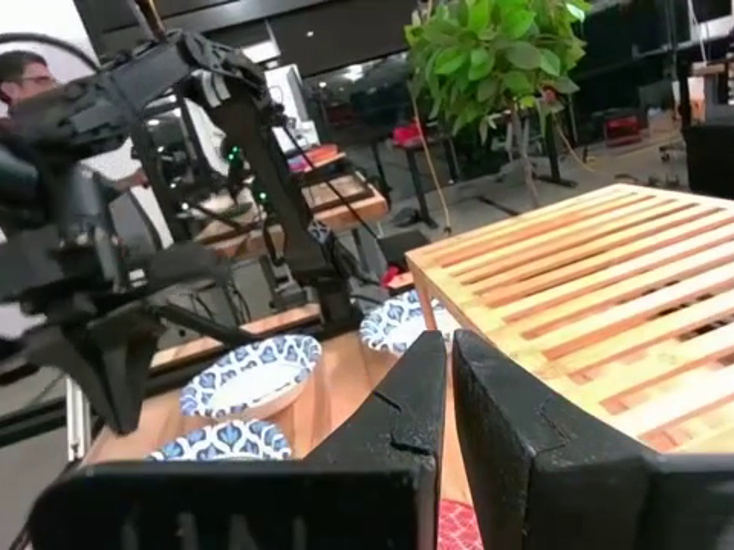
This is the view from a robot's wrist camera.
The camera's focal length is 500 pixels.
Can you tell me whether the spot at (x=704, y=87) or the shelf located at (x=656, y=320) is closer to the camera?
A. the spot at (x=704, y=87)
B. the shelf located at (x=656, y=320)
B.
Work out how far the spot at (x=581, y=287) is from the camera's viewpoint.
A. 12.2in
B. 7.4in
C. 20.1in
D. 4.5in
A.
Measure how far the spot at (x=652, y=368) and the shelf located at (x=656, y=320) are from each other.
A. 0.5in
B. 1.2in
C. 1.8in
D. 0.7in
C.
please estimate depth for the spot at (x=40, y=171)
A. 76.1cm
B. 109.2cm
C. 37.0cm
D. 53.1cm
C.
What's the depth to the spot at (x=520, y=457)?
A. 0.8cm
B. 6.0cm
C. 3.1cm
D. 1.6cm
B.
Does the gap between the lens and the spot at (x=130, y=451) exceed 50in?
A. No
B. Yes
A.
